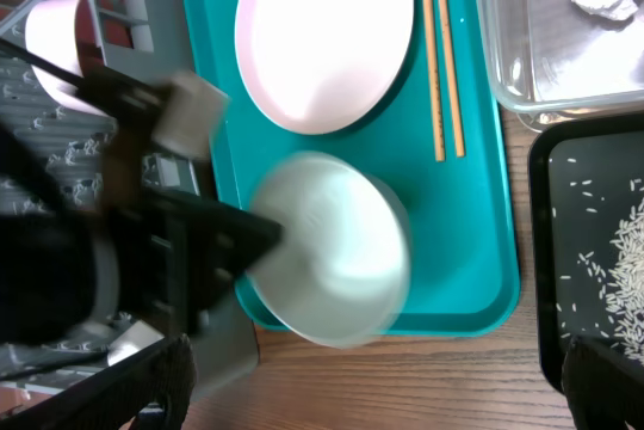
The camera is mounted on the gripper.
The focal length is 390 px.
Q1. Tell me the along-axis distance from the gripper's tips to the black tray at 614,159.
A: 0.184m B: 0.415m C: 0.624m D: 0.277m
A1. A

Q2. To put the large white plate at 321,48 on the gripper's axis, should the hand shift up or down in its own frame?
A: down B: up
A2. B

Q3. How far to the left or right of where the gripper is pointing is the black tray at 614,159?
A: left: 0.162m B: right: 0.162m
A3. B

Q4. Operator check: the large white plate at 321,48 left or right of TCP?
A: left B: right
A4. A

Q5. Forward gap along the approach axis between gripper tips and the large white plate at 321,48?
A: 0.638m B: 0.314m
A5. B

